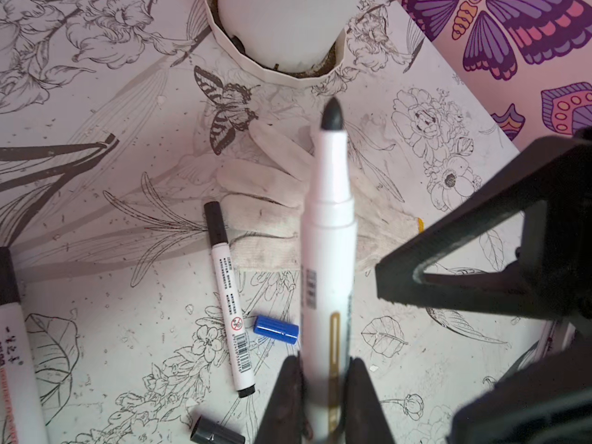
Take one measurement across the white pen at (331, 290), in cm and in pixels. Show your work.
True size ≈ 1.1 cm
Edges: (303, 289), (351, 292)
Size in the image = √((351 − 303)² + (292 − 289)²) = 48 px
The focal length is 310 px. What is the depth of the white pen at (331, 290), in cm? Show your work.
Depth = focal length × true size / size in the image = 310 × 1.1 / 48 = 7.1 cm
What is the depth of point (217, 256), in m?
0.244
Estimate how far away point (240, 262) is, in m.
0.257
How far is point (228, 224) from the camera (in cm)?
26.4
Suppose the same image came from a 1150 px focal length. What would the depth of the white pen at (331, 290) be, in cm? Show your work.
Depth = focal length × true size / size in the image = 1150 × 1.1 / 48 = 26.4 cm
